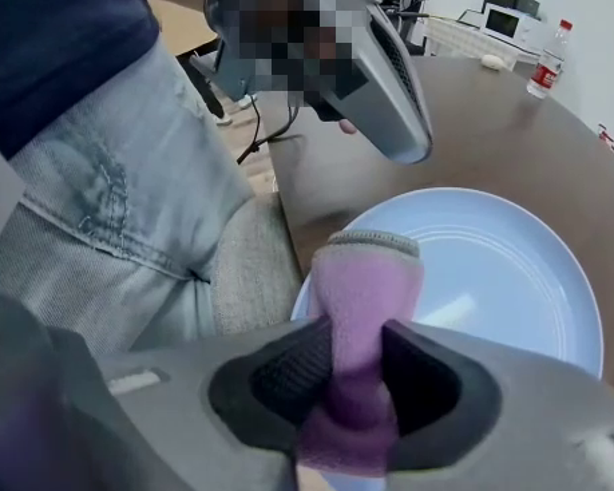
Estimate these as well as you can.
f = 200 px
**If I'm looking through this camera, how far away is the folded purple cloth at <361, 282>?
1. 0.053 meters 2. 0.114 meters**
2

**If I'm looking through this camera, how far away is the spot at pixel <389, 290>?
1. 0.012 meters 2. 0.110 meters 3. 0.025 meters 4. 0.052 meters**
2

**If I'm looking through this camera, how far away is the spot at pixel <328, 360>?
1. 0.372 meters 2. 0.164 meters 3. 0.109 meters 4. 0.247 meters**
3

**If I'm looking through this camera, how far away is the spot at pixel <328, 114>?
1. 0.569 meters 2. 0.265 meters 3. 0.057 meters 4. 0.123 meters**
4

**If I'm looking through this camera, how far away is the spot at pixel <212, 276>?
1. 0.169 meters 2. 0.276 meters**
1

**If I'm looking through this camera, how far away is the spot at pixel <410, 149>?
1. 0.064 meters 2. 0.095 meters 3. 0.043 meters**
2

